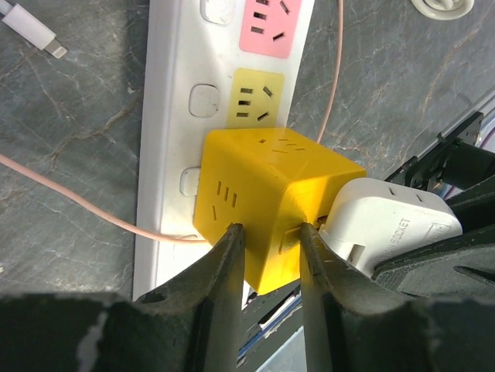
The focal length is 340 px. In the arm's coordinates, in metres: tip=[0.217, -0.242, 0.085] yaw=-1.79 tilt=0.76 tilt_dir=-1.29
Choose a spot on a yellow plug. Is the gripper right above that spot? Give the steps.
Yellow plug: pixel (273, 177)
Spot straight below the gripper: (270, 229)
Gap right in the picture ≈ 0.001 m
Gap up in the picture ≈ 0.026 m
Picture right, in the arm's axes = (cos(yaw), sin(yaw)) = (cos(-1.79), sin(-1.79)) = (-0.217, -0.976)
Picture up, in the arm's axes = (-sin(yaw), cos(yaw)) = (0.976, -0.217)
Move = gap right · picture right + gap up · picture up = 0.001 · (-0.217, -0.976) + 0.026 · (0.976, -0.217) = (0.025, -0.007) m
Target = tip + move = (0.217, -0.242) + (0.025, -0.007) = (0.242, -0.249) m
Length of the move = √(0.025² + (-0.007)²) = 0.026 m
Lined up (within 0.02 m)? 0.026 ≥ 0.02, so no
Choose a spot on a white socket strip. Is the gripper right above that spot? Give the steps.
White socket strip: pixel (196, 56)
Spot straight below the gripper: (270, 229)
Gap right in the picture ≈ -0.002 m
Gap up in the picture ≈ 0.067 m
Picture right, in the arm's axes = (cos(yaw), sin(yaw)) = (cos(-1.79), sin(-1.79)) = (-0.217, -0.976)
Picture up, in the arm's axes = (-sin(yaw), cos(yaw)) = (0.976, -0.217)
Move = gap right · picture right + gap up · picture up = -0.002 · (-0.217, -0.976) + 0.067 · (0.976, -0.217) = (0.066, -0.013) m
Target = tip + move = (0.217, -0.242) + (0.066, -0.013) = (0.283, -0.255) m
Length of the move = √(0.066² + (-0.013)²) = 0.067 m
Lined up (within 0.02 m)? 0.067 ≥ 0.02, so no
